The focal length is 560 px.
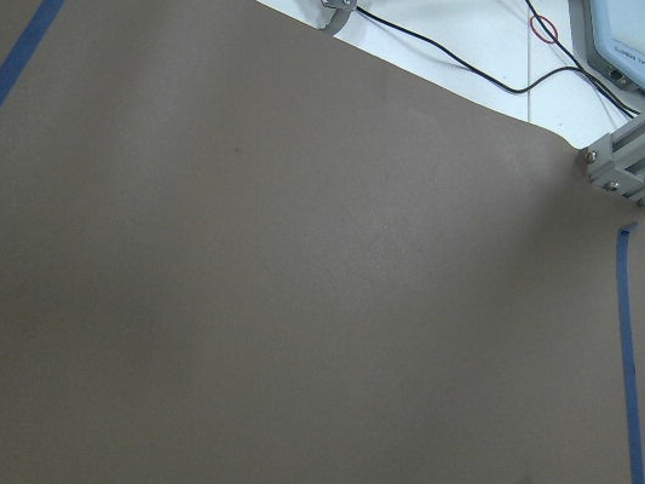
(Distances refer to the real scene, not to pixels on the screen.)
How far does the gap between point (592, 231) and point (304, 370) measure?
24.5 centimetres

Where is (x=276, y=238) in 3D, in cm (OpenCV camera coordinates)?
(-2.5, -0.2, 30.0)

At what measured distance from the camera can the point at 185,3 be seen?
1.123 ft

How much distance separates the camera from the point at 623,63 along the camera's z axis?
25.96 inches

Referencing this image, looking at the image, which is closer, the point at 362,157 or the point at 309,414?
the point at 309,414

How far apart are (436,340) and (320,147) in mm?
131

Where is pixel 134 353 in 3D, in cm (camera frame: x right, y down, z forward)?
(-8.3, 5.0, 24.9)

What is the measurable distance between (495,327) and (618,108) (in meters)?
0.46

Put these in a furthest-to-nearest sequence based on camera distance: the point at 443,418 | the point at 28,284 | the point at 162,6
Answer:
the point at 162,6 > the point at 443,418 > the point at 28,284

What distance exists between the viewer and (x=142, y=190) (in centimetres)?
28.2

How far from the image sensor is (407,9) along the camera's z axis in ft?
1.94

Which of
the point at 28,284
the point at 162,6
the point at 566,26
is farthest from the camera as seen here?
the point at 566,26

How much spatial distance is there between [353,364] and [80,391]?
5.10 inches

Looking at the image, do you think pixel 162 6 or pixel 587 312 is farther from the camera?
pixel 587 312

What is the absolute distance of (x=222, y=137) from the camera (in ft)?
1.03

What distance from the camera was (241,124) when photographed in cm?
32.2

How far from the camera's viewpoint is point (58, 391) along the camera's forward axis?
9.08 inches

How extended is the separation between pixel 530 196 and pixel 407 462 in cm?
20.6

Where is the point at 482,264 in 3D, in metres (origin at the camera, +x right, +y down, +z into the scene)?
(0.098, 0.014, 0.349)

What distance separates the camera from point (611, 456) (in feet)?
1.07

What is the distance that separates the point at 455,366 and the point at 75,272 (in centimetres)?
20.2

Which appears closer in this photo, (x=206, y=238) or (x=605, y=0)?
(x=206, y=238)

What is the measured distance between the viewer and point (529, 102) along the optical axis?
1.999 feet
